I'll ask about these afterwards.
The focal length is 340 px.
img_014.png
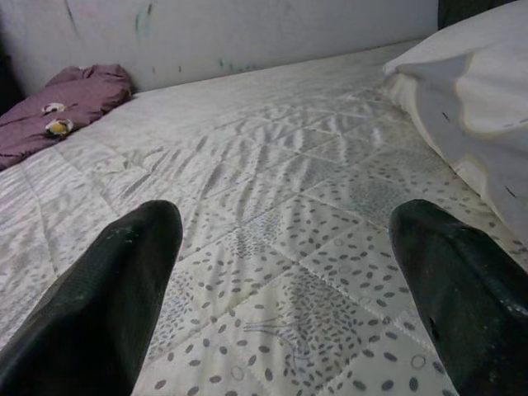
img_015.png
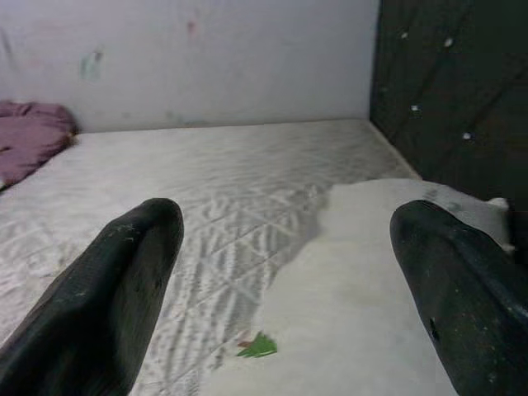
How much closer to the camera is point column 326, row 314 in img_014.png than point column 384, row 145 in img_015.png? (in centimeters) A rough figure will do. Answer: 88 centimeters
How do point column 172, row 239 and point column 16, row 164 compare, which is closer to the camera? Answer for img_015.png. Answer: Point column 172, row 239
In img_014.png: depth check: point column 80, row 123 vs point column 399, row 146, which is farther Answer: Point column 80, row 123
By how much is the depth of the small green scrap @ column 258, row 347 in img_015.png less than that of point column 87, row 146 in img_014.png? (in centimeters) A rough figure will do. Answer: 50 centimeters
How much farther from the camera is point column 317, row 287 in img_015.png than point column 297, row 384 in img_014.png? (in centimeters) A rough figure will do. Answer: 19 centimeters
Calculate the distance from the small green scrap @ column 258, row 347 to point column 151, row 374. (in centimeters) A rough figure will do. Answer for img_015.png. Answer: Roughly 21 centimeters
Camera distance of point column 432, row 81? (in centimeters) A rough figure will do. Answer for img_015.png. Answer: Roughly 84 centimeters
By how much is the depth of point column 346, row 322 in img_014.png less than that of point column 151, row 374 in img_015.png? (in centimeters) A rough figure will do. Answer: 22 centimeters
